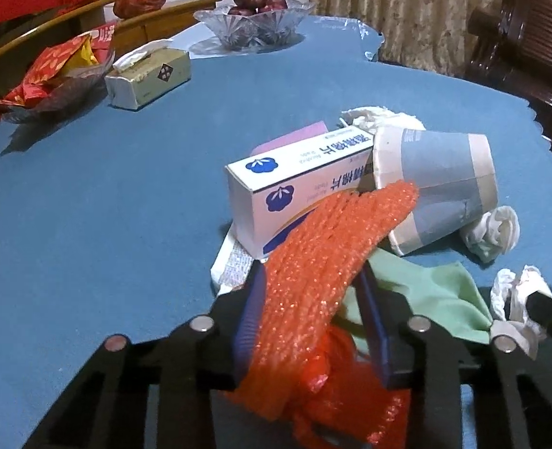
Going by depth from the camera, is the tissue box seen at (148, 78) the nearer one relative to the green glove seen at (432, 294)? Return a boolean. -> False
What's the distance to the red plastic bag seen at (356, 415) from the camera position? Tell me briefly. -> It's roughly 3.6 inches from the lens.
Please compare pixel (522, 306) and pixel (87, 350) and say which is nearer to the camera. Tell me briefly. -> Pixel (522, 306), it seems.
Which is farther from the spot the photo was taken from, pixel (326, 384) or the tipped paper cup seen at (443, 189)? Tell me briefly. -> I'd go with the tipped paper cup seen at (443, 189).
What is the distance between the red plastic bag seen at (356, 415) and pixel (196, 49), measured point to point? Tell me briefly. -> Looks like 28.1 inches.
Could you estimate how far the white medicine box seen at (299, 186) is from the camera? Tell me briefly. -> It's roughly 6.5 inches from the lens.
